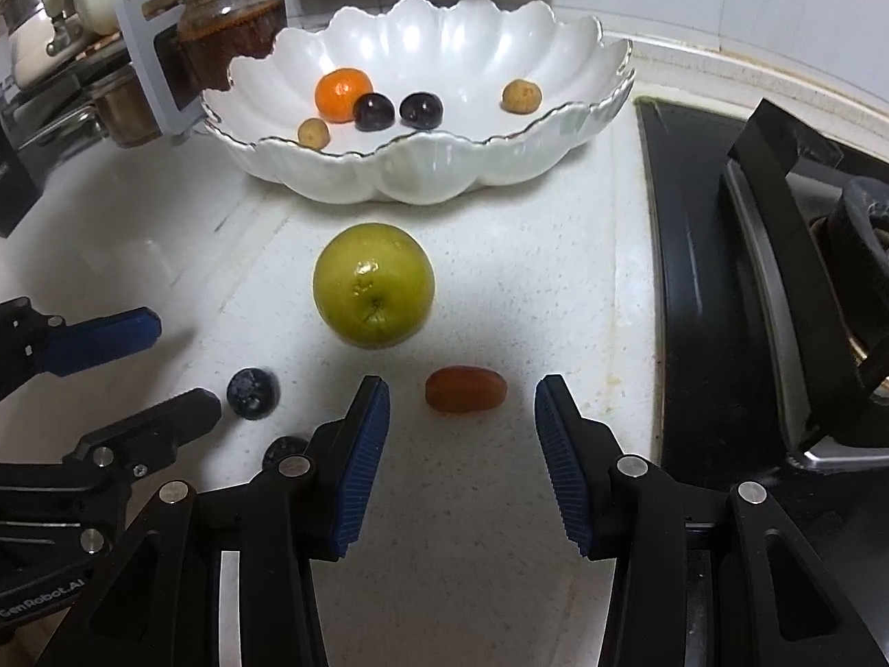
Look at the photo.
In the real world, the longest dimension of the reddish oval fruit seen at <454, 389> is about 1 inch.
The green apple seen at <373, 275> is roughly 2 inches across.
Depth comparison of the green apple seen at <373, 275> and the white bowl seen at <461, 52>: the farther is the white bowl.
